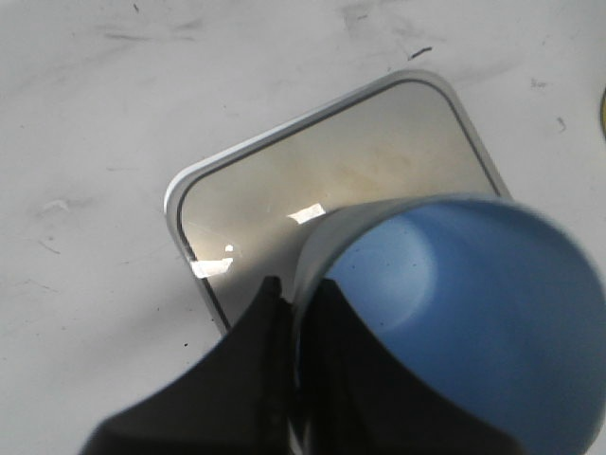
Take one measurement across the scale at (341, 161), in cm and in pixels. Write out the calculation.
True size ≈ 14.0 cm
Edges: (185, 259), (472, 125)
Apparent size = √((472 - 185)² + (259 - 125)²) = 317 px
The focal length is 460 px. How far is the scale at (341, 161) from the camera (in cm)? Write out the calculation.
Depth = focal length · true size / apparent size = 460 · 14.0 / 317 = 20.3 cm
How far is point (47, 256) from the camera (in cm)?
22.6
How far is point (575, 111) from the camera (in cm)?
25.9
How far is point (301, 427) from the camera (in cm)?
9.8
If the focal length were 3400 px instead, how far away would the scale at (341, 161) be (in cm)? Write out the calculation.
Depth = focal length · true size / apparent size = 3400 · 14.0 / 317 = 150.2 cm
